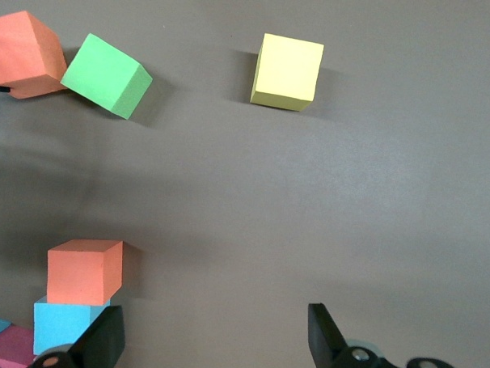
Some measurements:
<question>In a horizontally flipped copy of this photo, which side of the yellow cube at x=288, y=64 would the green cube at x=101, y=73 be on: left or right?
a. right b. left</question>
<answer>a</answer>
<question>If y counts upward from the bottom of the image, does min(y of the yellow cube at x=288, y=64, y of the orange block at x=85, y=267) equal the y of the yellow cube at x=288, y=64?
a. yes b. no</question>
<answer>b</answer>
<question>Is the horizontal gap from the green cube at x=101, y=73 to the right edge bigger than half the image width?
a. yes b. no</question>
<answer>a</answer>
<question>Sweeping across the image from its left edge, which of the yellow cube at x=288, y=64 or the orange block at x=85, y=267 would the gripper draw level with first?
a. the yellow cube b. the orange block</question>
<answer>b</answer>
<question>To tow the light blue cube at x=60, y=323 toward the nearer side edge of the picture, do you pull it right?
a. yes b. no</question>
<answer>b</answer>
<question>Would a small rightward step of the gripper, as seen by the wrist camera, shrink its side-to-side gap to the light blue cube at x=60, y=323?
a. yes b. no</question>
<answer>b</answer>
